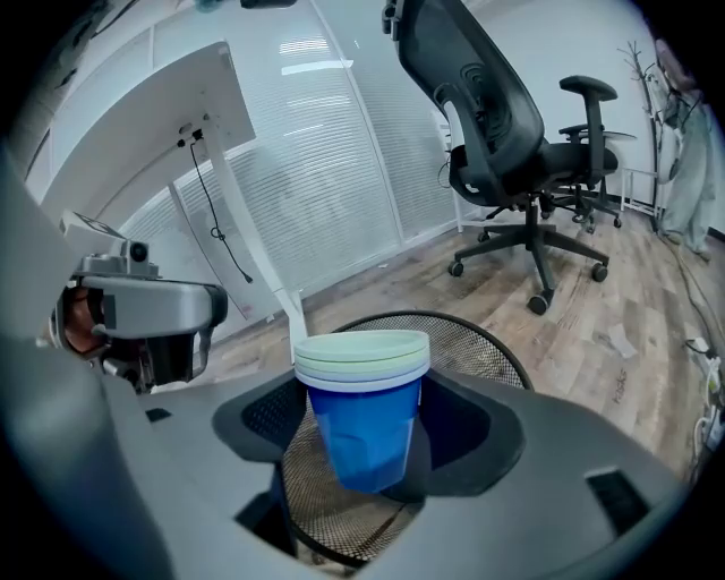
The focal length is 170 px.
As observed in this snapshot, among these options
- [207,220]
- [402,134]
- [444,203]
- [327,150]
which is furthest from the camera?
[444,203]

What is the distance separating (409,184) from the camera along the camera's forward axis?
97.3 cm

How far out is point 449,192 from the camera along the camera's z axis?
110.3 cm

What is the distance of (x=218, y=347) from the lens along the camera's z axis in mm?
752

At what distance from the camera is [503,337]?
367 millimetres

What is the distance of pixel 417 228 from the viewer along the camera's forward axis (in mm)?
1099

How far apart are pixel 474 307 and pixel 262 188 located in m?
1.03

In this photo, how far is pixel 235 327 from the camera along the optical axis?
2.742 ft

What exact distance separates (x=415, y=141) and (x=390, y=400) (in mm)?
1317

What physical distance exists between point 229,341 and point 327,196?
0.94 meters

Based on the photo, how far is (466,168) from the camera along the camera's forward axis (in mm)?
435

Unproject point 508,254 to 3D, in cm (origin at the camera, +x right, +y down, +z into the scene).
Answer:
(71.6, -14.5, 67.8)

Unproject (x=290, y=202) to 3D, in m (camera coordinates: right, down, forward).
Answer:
(-0.354, -0.411, 0.777)

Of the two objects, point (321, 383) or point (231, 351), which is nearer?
point (321, 383)

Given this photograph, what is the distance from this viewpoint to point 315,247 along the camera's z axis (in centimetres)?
89.9

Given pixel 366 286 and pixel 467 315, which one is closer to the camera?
pixel 467 315

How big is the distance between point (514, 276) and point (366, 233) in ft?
2.52
